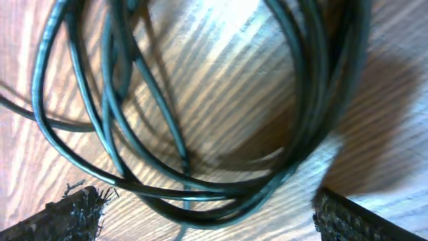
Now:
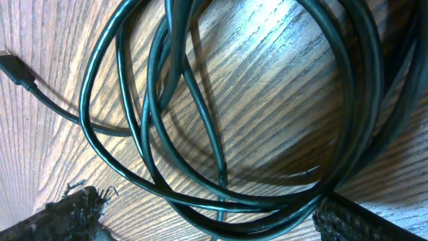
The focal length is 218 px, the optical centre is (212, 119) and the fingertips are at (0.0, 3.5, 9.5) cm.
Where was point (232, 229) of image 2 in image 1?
[201, 216]
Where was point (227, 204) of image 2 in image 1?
[194, 193]
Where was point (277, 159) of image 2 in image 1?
[232, 141]
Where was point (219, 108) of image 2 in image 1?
[172, 92]
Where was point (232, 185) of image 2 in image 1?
[196, 172]
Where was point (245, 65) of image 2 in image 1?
[190, 45]
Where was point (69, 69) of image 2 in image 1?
[17, 63]
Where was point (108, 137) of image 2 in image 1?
[69, 133]
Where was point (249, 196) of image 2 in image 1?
[214, 183]
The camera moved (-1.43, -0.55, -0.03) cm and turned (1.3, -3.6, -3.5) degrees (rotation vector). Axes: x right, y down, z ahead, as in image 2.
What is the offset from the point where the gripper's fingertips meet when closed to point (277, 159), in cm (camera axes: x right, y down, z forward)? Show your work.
In image 1: (232, 141)
Lens distortion: small
Without the rotation = (232, 141) rotated by (-1.3, 3.6, 3.5) degrees = (244, 148)
Shift in x = 244 - 277 = -33 px
Pixels from centre = 244 - 212 = 32 px
Depth = (focal length · move right - pixels from centre · move ahead) / shift = (218 · (-1.43) - 32 · (-0.03)) / (-33) = (-311.74 - (-0.96)) / (-33) = -310.78 / (-33) = 9.4 cm
Right of the camera = (x - centre x) · depth / focal length = (277 - 212) · 9.4 / 218 = 2.8 cm
Down from the camera = (y - centre y) · depth / focal length = (159 - 119) · 9.4 / 218 = 1.7 cm
From the fingertips = (right, down, depth) - fingertips = (2.8, 1.7, 9.4) - (0.0, 3.5, 9.5) = (2.8, -1.8, -0.1) cm
Is that point where the fingertips would close? maybe
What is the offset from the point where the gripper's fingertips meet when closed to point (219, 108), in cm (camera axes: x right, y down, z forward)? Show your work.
In image 1: (172, 92)
Lens distortion: small
Without the rotation = (172, 92) rotated by (-1.3, 3.6, 3.5) degrees = (188, 95)
Shift in x = 188 - 219 = -31 px
Pixels from centre = 188 - 212 = -24 px
Depth = (focal length · move right - pixels from centre · move ahead) / shift = (218 · (-1.43) - (-24) · (-0.03)) / (-31) = (-311.74 - 0.72) / (-31) = -312.46 / (-31) = 10.1 cm
Right of the camera = (x - centre x) · depth / focal length = (219 - 212) · 10.1 / 218 = 0.3 cm
Down from the camera = (y - centre y) · depth / focal length = (108 - 119) · 10.1 / 218 = -0.5 cm
From the fingertips = (right, down, depth) - fingertips = (0.3, -0.5, 10.1) - (0.0, 3.5, 9.5) = (0.3, -4.0, 0.6) cm
Is that point where the fingertips would close? no
